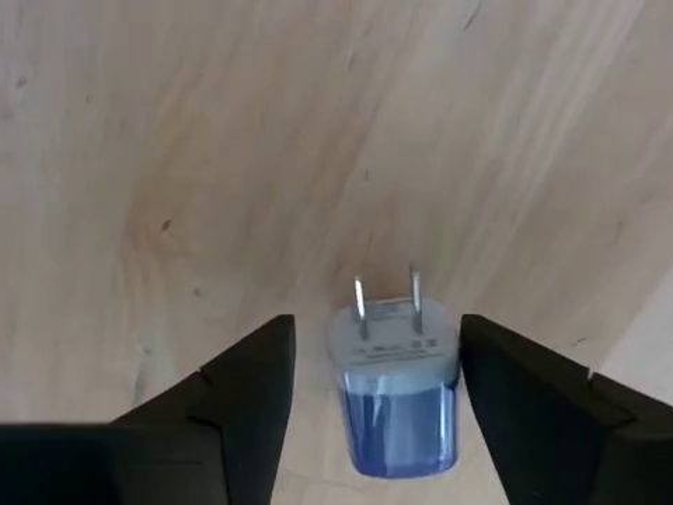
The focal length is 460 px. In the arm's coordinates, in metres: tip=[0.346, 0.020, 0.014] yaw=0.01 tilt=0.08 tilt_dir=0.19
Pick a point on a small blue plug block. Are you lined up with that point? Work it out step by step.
Small blue plug block: pixel (398, 386)
Spot straight below the gripper: (376, 334)
Offset right in the image ≈ 0.003 m
Offset up in the image ≈ -0.006 m
Image right, in the arm's axes = (cos(yaw), sin(yaw)) = (cos(0.01), sin(0.01)) = (1.000, 0.010)
Image up, in the arm's axes = (-sin(yaw), cos(yaw)) = (-0.010, 1.000)
Move = offset right × image right + offset up × image up = 0.003 × (1.000, 0.010) + (-0.006) × (-0.010, 1.000) = (0.003, -0.006) m
New position = tip + move = (0.346, 0.020) + (0.003, -0.006) = (0.349, 0.014) m
Distance to move = √(0.003² + (-0.006)²) = 0.007 m
Lined up (within 0.02 m)? 0.007 < 0.02, so yes
